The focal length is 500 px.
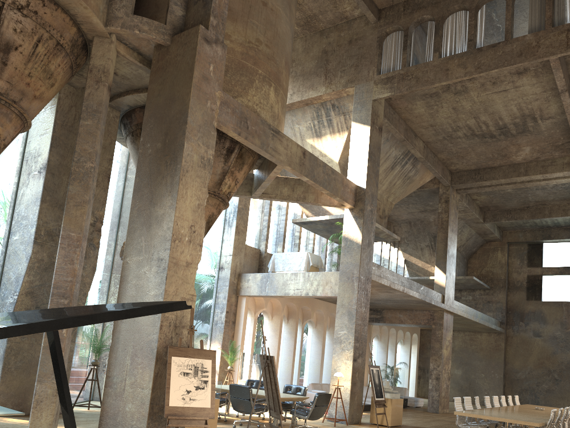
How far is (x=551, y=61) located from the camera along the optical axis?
12.1 metres

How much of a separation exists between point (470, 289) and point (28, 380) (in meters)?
23.7

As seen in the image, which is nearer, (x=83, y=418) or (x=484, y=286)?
(x=83, y=418)

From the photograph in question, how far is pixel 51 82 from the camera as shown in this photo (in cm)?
842

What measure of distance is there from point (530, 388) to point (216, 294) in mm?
18055

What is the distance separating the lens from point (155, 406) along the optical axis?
22.0 ft

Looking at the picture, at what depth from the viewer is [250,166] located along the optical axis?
1191 cm

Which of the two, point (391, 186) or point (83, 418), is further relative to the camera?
point (391, 186)

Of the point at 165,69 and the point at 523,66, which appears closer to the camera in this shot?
the point at 165,69

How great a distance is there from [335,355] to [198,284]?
149 feet

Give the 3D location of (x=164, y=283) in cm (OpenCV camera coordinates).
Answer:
(-173, 99, 710)

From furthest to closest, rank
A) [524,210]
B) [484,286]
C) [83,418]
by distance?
[484,286] → [524,210] → [83,418]

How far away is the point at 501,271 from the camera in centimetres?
2669

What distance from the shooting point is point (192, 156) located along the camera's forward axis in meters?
7.78

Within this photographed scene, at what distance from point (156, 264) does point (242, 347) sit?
8841mm

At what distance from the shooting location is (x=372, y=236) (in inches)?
545

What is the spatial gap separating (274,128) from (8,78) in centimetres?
508

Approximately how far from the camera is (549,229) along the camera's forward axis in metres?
26.0

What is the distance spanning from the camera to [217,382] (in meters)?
59.2

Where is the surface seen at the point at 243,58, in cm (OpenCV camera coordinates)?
(-84, -311, 1071)

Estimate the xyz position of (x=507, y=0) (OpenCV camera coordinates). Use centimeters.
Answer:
(538, -512, 1291)

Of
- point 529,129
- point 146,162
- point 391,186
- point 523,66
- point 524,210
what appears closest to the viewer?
point 146,162

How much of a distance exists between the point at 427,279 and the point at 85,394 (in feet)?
85.5
